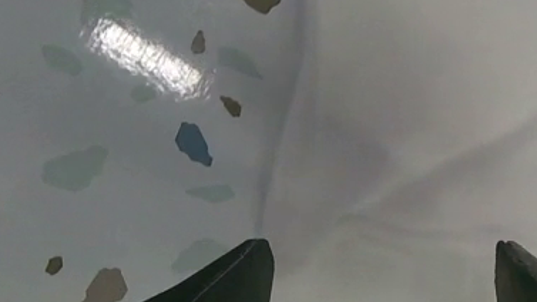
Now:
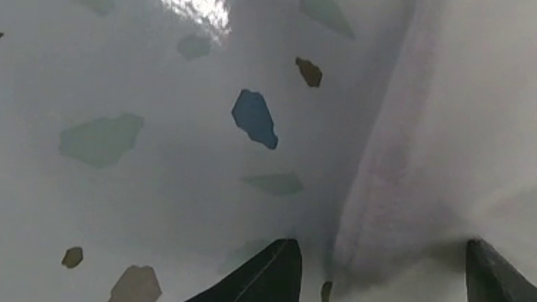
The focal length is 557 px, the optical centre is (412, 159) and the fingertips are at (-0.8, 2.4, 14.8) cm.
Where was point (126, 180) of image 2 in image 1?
[95, 199]
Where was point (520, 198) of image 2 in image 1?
[404, 190]
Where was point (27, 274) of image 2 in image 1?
[17, 282]
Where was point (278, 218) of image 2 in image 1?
[217, 220]
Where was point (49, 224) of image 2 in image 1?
[35, 239]
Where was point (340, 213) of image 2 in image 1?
[262, 212]
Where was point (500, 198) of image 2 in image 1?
[387, 191]
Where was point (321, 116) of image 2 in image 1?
[243, 138]
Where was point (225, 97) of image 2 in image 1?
[169, 129]
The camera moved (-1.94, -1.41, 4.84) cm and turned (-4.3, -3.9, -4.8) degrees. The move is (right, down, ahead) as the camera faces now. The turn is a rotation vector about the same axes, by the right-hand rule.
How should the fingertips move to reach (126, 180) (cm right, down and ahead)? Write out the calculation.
Match in image 1: (95, 199)
Lens distortion: small
Without the rotation = (95, 199) rotated by (4.3, 3.9, 4.8) degrees = (143, 132)
Parallax in y = 132 - 180 = -48 px
Pixels from centre = 132 - 159 = -27 px
Depth = (focal length * move down - pixels from centre * move ahead) / parallax = (557 * (-1.41) - (-27) * 4.84) / (-48) = (-785.37 - (-130.68)) / (-48) = -654.69 / (-48) = 13.6 cm
Right of the camera = (x - centre x) * depth / focal length = (126 - 412) * 13.6 / 557 = -7.0 cm
Down from the camera = (y - centre y) * depth / focal length = (180 - 159) * 13.6 / 557 = 0.5 cm
From the fingertips = (right, down, depth) - fingertips = (-7.0, 0.5, 13.6) - (-0.8, 2.4, 14.8) = (-6.2, -1.9, -1.2) cm
Would the fingertips close on that exact spot? no
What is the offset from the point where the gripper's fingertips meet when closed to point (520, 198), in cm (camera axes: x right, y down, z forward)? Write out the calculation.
Match in image 1: (404, 190)
Lens distortion: small
Without the rotation = (404, 190) rotated by (4.3, 3.9, 4.8) degrees = (441, 149)
Parallax in x = 441 - 520 = -79 px
Pixels from centre = 441 - 412 = 29 px
Depth = (focal length * move right - pixels from centre * move ahead) / parallax = (557 * (-1.94) - 29 * 4.84) / (-79) = (-1080.58 - 140.36) / (-79) = -1220.94 / (-79) = 15.5 cm
Right of the camera = (x - centre x) * depth / focal length = (520 - 412) * 15.5 / 557 = 3.0 cm
Down from the camera = (y - centre y) * depth / focal length = (198 - 159) * 15.5 / 557 = 1.1 cm
From the fingertips = (right, down, depth) - fingertips = (3.0, 1.1, 15.5) - (-0.8, 2.4, 14.8) = (3.8, -1.3, 0.7) cm
Would the fingertips close on that exact spot? maybe
